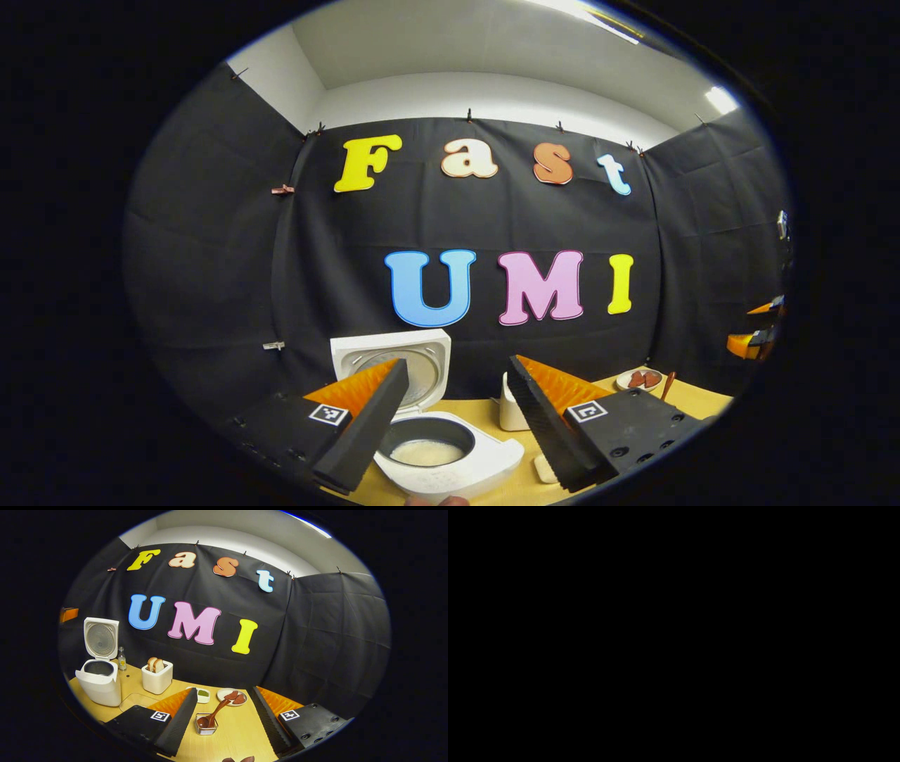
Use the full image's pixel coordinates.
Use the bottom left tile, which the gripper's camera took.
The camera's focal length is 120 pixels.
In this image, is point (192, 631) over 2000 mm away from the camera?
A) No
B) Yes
A) No
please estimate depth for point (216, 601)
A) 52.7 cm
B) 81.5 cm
B) 81.5 cm
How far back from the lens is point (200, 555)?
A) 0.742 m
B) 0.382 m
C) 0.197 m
A) 0.742 m
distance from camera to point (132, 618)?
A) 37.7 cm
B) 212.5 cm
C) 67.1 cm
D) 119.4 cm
C) 67.1 cm
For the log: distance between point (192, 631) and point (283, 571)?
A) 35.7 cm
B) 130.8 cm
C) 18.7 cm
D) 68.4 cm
B) 130.8 cm
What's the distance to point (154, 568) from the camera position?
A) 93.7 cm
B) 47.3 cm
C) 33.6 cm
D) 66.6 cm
D) 66.6 cm
